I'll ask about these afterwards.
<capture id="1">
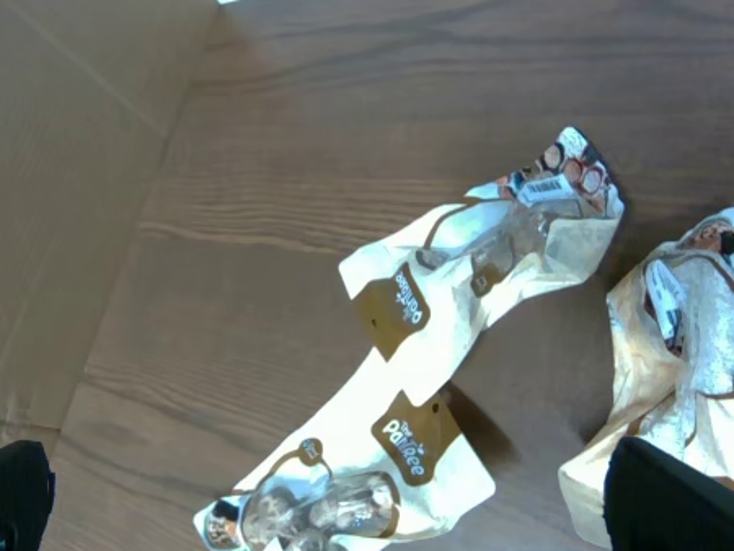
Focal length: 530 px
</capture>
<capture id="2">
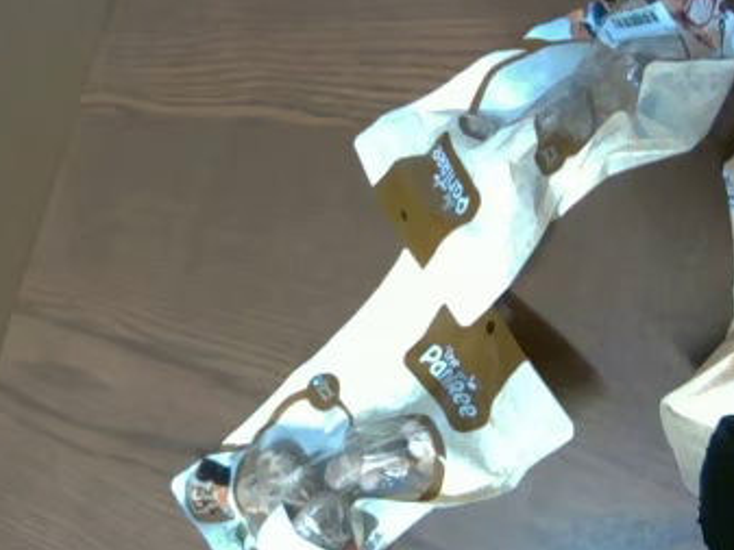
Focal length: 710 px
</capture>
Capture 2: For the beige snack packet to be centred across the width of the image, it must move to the left.
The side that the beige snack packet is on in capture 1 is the right.
